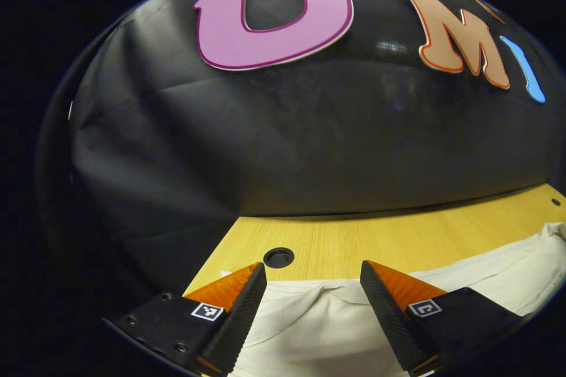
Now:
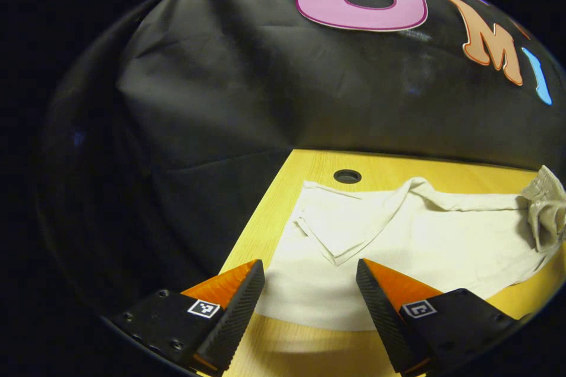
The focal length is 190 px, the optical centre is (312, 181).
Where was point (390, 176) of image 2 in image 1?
[330, 253]
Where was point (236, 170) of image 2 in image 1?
[186, 240]
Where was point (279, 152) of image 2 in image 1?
[222, 222]
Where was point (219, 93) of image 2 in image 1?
[150, 168]
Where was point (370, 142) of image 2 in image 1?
[312, 207]
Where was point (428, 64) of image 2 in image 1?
[371, 89]
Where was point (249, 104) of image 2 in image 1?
[178, 177]
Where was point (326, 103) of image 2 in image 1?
[250, 170]
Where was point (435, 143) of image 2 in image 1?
[399, 195]
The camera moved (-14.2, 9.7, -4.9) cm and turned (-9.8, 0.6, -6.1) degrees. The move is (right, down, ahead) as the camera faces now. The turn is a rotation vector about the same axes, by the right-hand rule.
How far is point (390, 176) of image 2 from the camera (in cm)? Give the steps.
Match in image 1: (330, 253)
Lens distortion: too large to triangulate
Estimated depth ≈ 36.6 cm
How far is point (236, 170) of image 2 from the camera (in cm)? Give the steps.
Match in image 1: (186, 240)
Lens distortion: too large to triangulate
Estimated depth ≈ 43.6 cm
